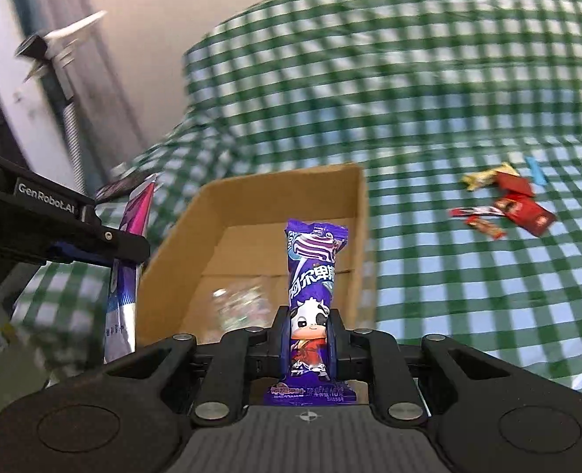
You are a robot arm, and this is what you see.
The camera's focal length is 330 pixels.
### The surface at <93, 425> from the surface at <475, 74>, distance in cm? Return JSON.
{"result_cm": 81.6}

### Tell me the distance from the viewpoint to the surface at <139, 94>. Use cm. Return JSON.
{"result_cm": 106.5}

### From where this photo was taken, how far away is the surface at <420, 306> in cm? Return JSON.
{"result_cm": 41.4}

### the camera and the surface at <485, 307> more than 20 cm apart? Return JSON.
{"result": true}

